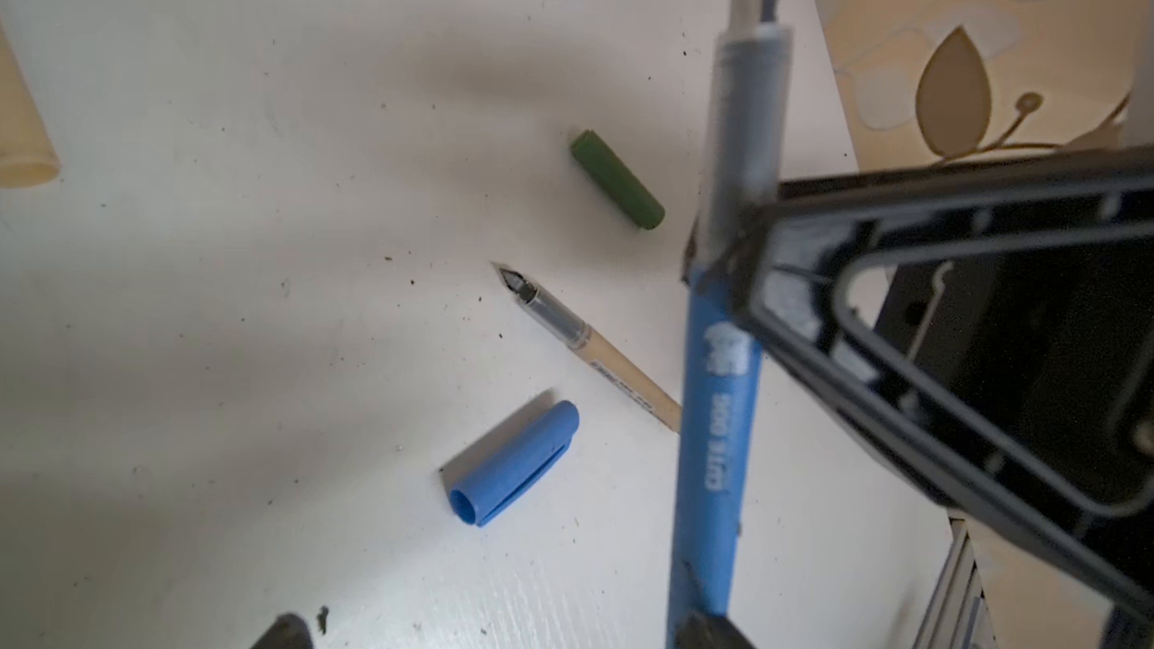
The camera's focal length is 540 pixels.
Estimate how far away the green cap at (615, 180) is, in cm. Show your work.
Actual size ≈ 5.8 cm
Edges: (574, 136), (657, 226)
Size in the image = √((657 - 574)² + (226 - 136)²) = 122 px
Distance from the camera = focal length · actual size / size in the image = 540 · 5.8 / 122 = 25.7 cm
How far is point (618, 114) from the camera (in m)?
0.269
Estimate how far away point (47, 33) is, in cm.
12.3
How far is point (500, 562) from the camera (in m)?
0.178
